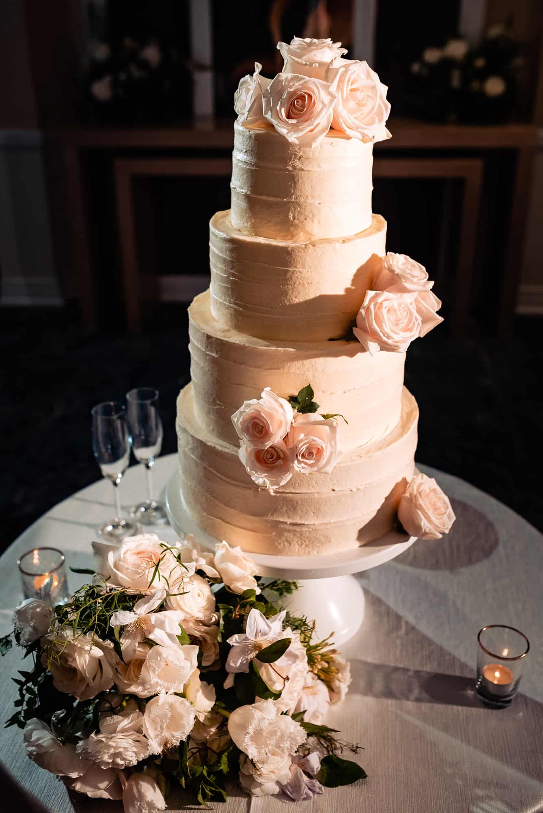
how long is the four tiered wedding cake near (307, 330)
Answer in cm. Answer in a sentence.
I'd say 58 cm.
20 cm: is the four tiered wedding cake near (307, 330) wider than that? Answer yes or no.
yes
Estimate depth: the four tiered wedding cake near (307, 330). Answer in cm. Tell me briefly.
Approximately 132 cm.
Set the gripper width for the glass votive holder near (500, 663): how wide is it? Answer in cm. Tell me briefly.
Looks like 5 cm.
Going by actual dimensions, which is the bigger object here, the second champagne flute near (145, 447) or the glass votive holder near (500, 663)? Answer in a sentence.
I'd go with the second champagne flute.
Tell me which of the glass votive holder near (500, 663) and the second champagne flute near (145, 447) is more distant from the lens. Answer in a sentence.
The second champagne flute is deeper.
